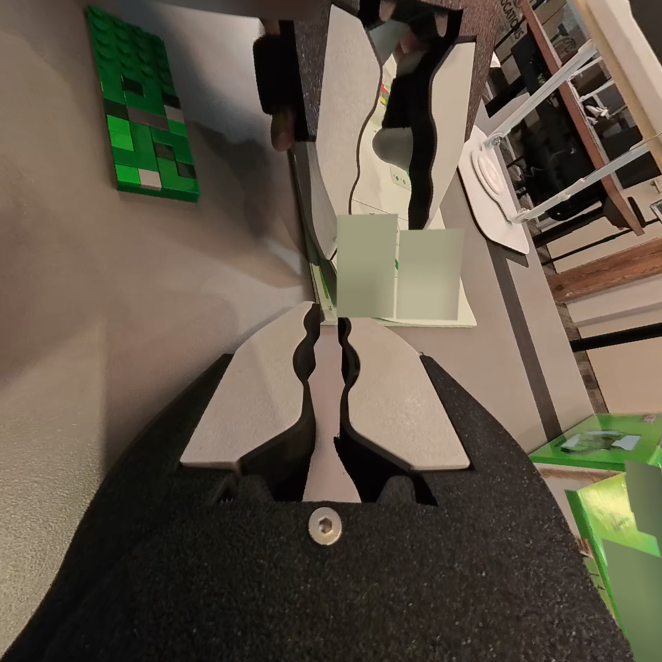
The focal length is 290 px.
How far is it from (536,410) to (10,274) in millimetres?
395

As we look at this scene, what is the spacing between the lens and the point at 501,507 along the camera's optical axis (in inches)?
2.21

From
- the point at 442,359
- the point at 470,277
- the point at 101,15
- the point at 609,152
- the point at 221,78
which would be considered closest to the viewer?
the point at 101,15

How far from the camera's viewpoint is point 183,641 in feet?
0.124

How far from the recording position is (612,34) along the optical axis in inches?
11.44

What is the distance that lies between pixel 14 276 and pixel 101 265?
24 mm

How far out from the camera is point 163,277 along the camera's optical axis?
0.120 metres

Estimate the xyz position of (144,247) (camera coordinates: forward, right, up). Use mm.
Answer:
(119, -79, 35)

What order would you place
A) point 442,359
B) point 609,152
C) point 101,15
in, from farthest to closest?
point 609,152, point 442,359, point 101,15

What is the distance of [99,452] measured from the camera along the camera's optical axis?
0.093 meters

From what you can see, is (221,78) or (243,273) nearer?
(243,273)

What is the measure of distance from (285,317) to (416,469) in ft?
0.238

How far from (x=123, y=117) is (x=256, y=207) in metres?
0.065

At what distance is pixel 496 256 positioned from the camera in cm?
36.1

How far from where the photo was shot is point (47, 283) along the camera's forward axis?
97 millimetres

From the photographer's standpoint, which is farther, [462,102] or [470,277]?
[470,277]

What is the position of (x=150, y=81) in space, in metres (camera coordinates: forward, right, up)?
(0.138, -0.088, 0.122)

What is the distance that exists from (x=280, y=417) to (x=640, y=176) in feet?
9.240

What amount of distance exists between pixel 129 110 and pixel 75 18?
52 mm

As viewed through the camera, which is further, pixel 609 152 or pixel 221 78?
pixel 609 152

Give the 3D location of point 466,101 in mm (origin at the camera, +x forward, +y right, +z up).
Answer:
(142, 67, 114)

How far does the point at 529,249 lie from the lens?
1.449 ft

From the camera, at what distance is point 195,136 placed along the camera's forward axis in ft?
0.489
